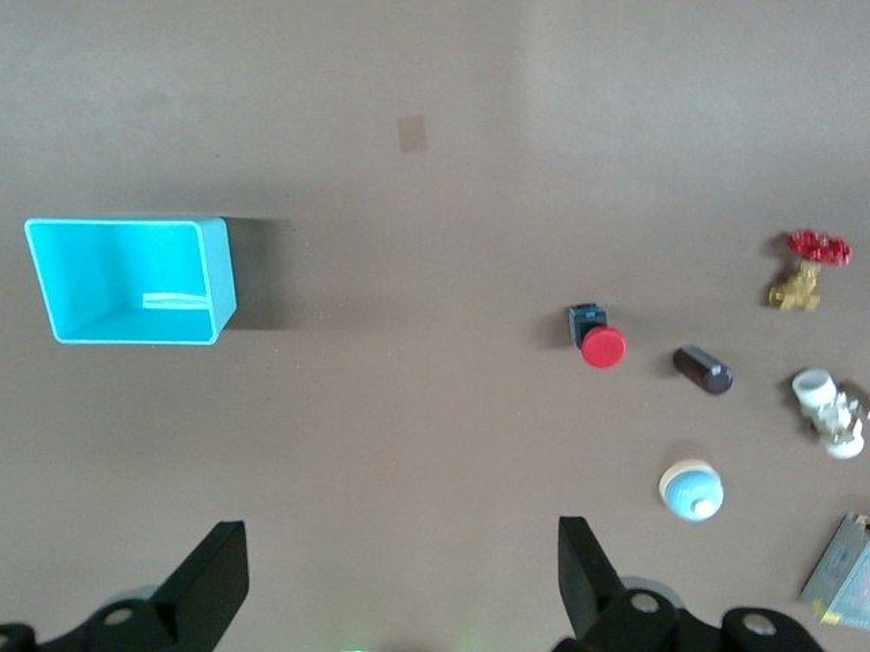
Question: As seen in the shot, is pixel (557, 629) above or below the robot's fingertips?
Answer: Pixel (557, 629) appears below the robot's fingertips in the shot.

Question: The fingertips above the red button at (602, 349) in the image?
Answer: No.

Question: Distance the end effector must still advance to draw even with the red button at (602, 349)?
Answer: Roughly 29.4 cm.

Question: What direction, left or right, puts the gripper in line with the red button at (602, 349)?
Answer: Looks like right.

